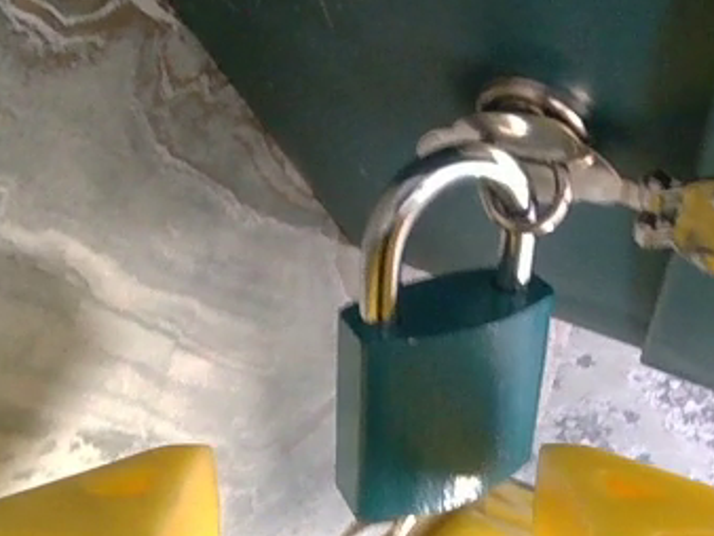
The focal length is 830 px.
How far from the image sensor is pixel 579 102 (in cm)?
7.3

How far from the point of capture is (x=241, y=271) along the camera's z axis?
0.137 metres

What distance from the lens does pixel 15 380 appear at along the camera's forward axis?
9.5 centimetres

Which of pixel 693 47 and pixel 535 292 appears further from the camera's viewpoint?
pixel 535 292

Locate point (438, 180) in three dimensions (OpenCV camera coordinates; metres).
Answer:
(0.008, -0.008, 0.079)

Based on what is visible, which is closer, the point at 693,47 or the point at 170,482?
the point at 693,47

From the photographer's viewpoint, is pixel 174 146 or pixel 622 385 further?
pixel 622 385

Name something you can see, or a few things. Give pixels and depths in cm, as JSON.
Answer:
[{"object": "thin silvery shackle", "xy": [387, 241], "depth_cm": 8.0}]

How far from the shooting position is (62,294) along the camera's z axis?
0.319ft

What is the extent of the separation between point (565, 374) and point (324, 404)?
1.605 ft

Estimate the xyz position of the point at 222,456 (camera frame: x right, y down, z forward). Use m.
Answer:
(-0.024, 0.034, 0.155)

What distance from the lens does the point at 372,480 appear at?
9.0 centimetres

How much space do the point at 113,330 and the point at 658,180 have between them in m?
0.070

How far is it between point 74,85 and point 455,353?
0.048m

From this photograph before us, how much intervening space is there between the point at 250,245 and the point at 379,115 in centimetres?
4.6

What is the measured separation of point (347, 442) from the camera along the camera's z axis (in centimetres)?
9.2

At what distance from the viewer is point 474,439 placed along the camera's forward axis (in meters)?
0.091

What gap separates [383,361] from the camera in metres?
0.081
